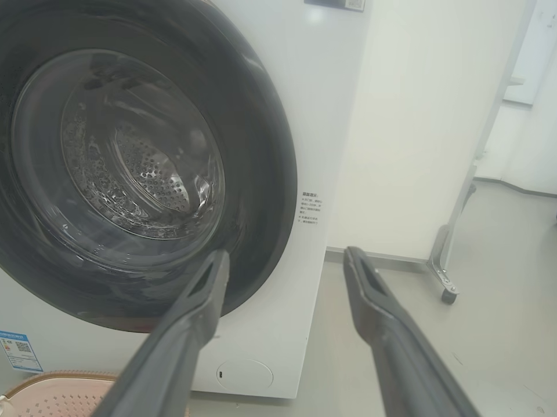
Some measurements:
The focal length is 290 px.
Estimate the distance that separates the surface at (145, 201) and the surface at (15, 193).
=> approx. 166mm
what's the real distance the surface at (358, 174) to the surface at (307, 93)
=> approx. 627mm
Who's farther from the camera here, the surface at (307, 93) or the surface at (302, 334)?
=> the surface at (302, 334)
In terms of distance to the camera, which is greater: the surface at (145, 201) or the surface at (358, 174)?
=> the surface at (358, 174)
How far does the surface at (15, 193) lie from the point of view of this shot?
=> approx. 386mm
